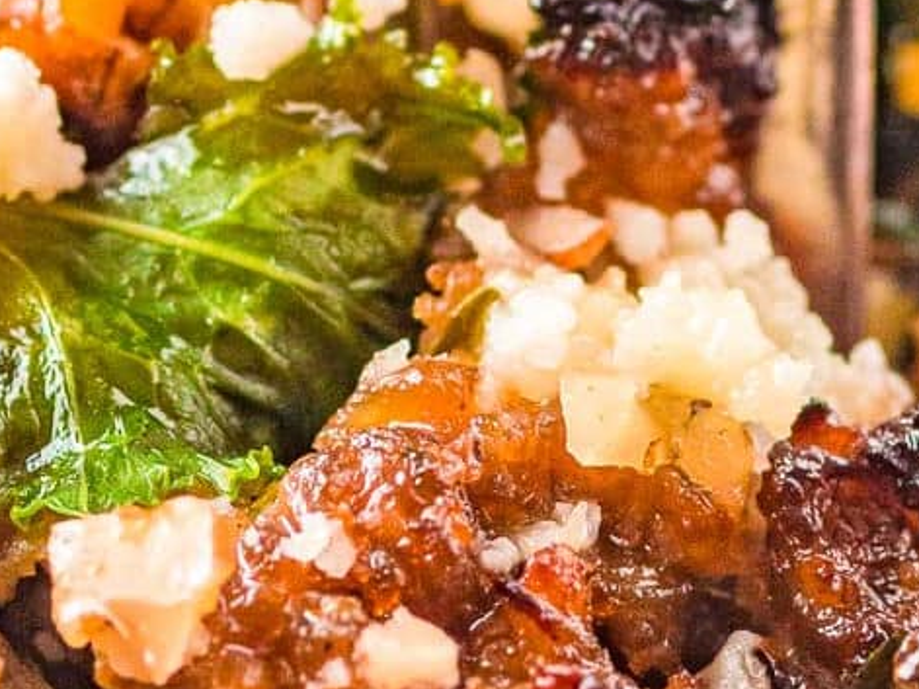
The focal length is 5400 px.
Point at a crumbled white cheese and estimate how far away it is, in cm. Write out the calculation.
Location: (668, 338)
Opposite edges: (490, 313), (890, 369)
Size in the image = sqrt((890 - 490)^2 + (369 - 313)^2) = 404 px
Actual size: about 1.5 cm
Distance = focal length * actual size / size in the image = 5400 * 1.5 / 404 = 20.0 cm
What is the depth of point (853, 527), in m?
0.193
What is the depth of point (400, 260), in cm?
20.1
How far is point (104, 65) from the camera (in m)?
0.203
